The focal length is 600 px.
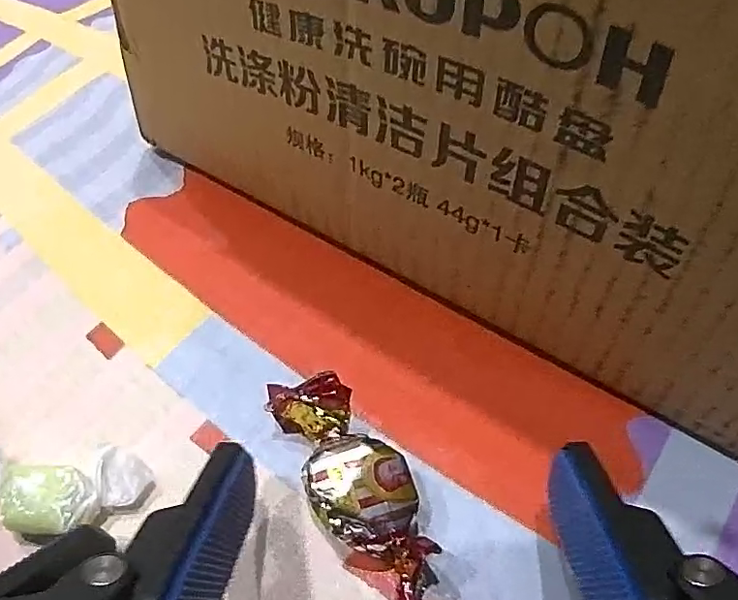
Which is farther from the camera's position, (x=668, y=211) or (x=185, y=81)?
(x=185, y=81)

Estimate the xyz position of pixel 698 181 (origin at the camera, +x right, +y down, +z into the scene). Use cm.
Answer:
(5.9, -2.1, 9.4)

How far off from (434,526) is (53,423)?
106mm

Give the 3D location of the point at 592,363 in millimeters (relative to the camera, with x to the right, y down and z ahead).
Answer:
(57, 16, 146)

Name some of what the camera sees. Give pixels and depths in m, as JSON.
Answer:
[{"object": "green candy", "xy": [46, 490], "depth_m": 0.124}, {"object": "foil-wrapped candy", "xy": [362, 484], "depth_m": 0.123}, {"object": "box", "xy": [539, 62], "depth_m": 0.099}]

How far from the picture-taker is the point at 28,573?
0.096 meters

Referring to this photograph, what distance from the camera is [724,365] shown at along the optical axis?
0.117 m

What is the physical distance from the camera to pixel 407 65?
0.118 meters

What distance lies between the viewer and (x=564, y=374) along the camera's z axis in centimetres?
15.7

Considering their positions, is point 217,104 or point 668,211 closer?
point 668,211

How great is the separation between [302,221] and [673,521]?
13.8 cm

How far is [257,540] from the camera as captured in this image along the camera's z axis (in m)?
0.131

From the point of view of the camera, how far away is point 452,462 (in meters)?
0.143

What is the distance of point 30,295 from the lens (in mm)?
177

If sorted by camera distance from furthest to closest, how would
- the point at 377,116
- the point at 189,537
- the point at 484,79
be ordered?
1. the point at 377,116
2. the point at 484,79
3. the point at 189,537

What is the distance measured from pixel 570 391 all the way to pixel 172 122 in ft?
0.505

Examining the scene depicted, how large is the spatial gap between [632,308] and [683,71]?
0.058 metres

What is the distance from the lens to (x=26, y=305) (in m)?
0.174
